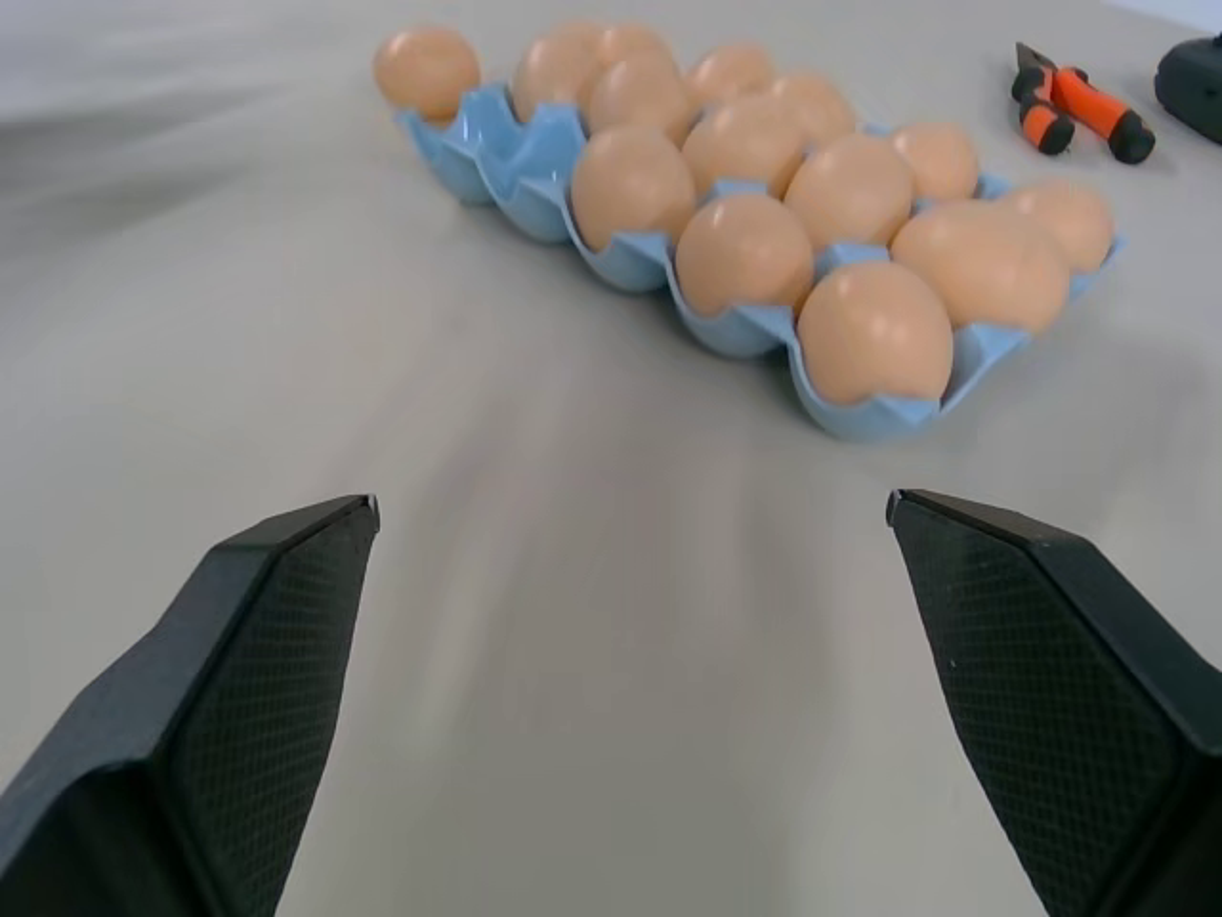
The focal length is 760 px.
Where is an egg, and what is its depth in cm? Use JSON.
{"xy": [745, 249], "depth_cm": 21.8}
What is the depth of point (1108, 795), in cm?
6.2
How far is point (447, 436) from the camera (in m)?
0.219
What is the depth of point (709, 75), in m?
0.315
